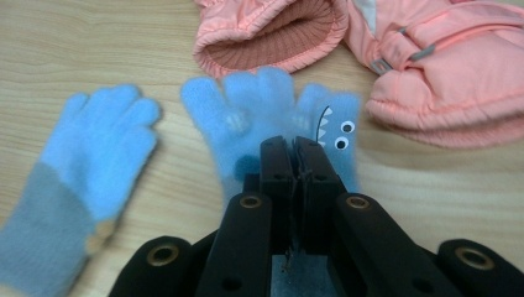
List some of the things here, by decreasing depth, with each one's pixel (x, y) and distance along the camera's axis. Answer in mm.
1. blue glove: [88, 167]; 162 mm
2. pink mitten: [232, 35]; 153 mm
3. pink mitten: [451, 72]; 129 mm

